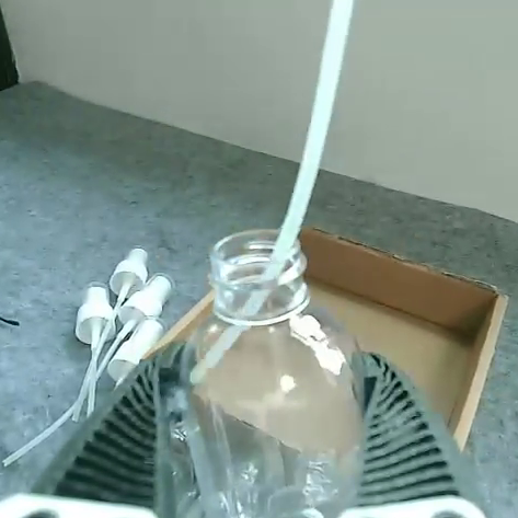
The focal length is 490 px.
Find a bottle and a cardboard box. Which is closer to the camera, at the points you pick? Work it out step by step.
Bottle: pixel (274, 426), depth: about 10.1 cm
Cardboard box: pixel (430, 320), depth: about 32.5 cm
Depths: 10.1 < 32.5
Closer: bottle
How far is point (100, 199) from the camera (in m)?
0.439
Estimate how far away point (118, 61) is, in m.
0.569
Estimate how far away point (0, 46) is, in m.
0.633
